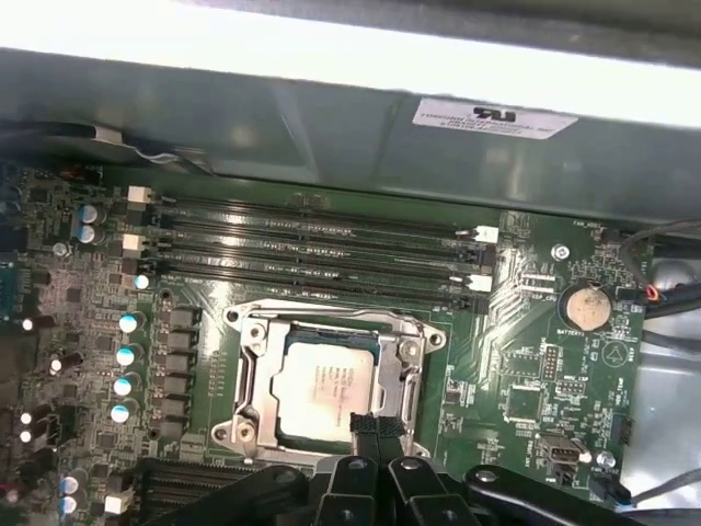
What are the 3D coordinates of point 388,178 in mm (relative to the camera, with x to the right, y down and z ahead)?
(15, -35, 169)

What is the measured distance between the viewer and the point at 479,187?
0.536ft

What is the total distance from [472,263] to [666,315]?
109 millimetres

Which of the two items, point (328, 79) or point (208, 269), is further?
point (208, 269)

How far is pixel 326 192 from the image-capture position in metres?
0.200

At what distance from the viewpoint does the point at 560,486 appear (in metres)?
0.205

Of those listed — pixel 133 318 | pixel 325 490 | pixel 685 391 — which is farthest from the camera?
pixel 685 391

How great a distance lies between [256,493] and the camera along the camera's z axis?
0.100 meters

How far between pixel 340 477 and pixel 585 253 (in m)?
0.159

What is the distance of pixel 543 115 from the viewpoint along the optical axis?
8.2 centimetres

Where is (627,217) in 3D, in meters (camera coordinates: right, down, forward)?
(0.119, -0.022, 0.185)

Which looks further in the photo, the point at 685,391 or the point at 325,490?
the point at 685,391

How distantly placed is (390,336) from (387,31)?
15.9 centimetres

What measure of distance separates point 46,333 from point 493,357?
0.211 meters

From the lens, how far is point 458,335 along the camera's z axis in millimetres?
203

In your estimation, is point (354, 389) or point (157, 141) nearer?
point (157, 141)

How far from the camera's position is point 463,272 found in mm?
194

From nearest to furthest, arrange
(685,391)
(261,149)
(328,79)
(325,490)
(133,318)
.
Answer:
(328,79)
(325,490)
(261,149)
(133,318)
(685,391)

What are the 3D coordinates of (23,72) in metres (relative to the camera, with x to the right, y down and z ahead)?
(-0.078, -0.047, 0.102)

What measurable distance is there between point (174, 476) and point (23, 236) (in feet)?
0.434

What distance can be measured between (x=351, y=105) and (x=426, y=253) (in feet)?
0.374

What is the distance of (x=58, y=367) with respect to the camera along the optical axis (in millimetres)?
191

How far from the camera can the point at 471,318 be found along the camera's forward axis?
0.202 meters
